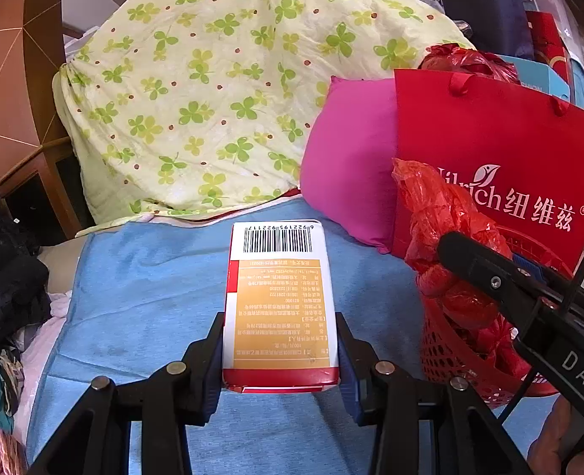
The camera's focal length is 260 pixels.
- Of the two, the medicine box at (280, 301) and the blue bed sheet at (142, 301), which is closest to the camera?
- The medicine box
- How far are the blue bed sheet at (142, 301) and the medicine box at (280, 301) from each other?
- Around 47.9 cm
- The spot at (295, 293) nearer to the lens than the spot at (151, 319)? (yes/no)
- Yes
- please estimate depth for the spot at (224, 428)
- Around 23.6 cm
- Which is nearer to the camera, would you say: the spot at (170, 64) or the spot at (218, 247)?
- The spot at (218, 247)
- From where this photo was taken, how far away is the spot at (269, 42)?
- Around 75.2 cm
